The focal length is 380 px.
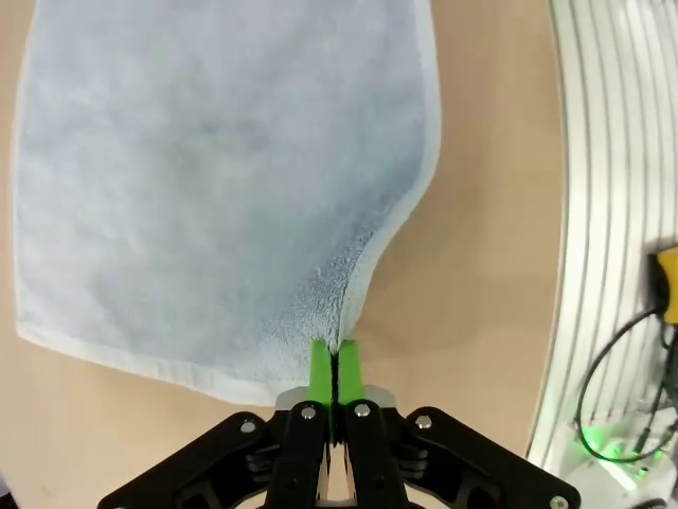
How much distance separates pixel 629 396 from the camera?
37.7 centimetres

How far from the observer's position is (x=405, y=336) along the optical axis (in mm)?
237

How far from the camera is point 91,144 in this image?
22.5 centimetres

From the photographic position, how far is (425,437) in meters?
0.095

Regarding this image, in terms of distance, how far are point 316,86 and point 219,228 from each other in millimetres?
104

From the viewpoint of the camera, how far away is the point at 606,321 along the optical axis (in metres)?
0.365

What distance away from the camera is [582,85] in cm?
32.3

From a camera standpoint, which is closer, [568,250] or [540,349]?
[540,349]

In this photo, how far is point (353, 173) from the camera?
0.217m

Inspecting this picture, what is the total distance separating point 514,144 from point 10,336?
0.438 m

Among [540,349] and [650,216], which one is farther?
[650,216]

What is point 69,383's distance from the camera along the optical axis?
26.0 centimetres

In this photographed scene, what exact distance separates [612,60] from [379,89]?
13.18 inches

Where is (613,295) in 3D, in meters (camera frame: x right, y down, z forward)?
(0.316, 0.040, 0.360)

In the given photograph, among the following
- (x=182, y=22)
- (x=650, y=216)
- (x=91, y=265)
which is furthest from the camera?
(x=650, y=216)

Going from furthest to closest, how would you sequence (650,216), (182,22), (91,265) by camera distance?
(650,216) > (91,265) > (182,22)

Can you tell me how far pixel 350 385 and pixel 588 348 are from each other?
1.261 ft

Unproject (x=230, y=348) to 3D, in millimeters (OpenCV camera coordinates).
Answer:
(-72, 59, 246)

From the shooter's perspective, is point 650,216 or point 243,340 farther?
point 650,216

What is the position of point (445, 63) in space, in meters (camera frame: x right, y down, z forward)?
(0.065, -0.119, 0.206)

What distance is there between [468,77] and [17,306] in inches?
15.49

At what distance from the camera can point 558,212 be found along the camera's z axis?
0.716 ft

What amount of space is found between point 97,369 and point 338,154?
0.244m
